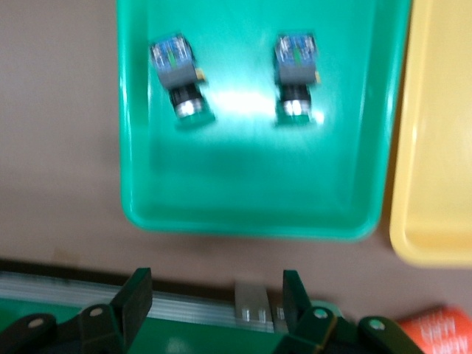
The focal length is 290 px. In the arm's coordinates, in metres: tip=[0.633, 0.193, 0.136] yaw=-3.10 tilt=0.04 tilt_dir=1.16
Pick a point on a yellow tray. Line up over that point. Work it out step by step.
Yellow tray: pixel (431, 208)
Going straight down, the gripper lands at: (227, 220)
Gap right in the image ~ 0.212 m
Gap up in the image ~ 0.006 m
Image right, in the arm's axes = (cos(yaw), sin(yaw)) = (cos(-3.10), sin(-3.10)) = (-0.999, -0.042)
Image up, in the arm's axes = (-sin(yaw), cos(yaw)) = (0.042, -0.999)
Move = gap right * image right + gap up * image up = 0.212 * (-0.999, -0.042) + 0.006 * (0.042, -0.999) = (-0.212, -0.015) m
Target = tip + move = (0.633, 0.193) + (-0.212, -0.015) = (0.421, 0.178) m
Distance to move = sqrt((-0.212)**2 + (-0.015)**2) = 0.213 m
Lined up before moving (within 0.02 m)? 0.213 >= 0.02, so no
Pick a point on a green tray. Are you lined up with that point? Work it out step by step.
Green tray: pixel (243, 175)
Going straight down, the gripper lands at: (227, 220)
Gap right in the image ~ 0.016 m
Gap up in the image ~ 0.042 m
Image right, in the arm's axes = (cos(yaw), sin(yaw)) = (cos(-3.10), sin(-3.10)) = (-0.999, -0.042)
Image up, in the arm's axes = (-sin(yaw), cos(yaw)) = (0.042, -0.999)
Move = gap right * image right + gap up * image up = 0.016 * (-0.999, -0.042) + 0.042 * (0.042, -0.999) = (-0.014, -0.043) m
Target = tip + move = (0.633, 0.193) + (-0.014, -0.043) = (0.619, 0.150) m
Distance to move = sqrt((-0.014)**2 + (-0.043)**2) = 0.045 m
Lined up (within 0.02 m)? 0.045 >= 0.02, so no
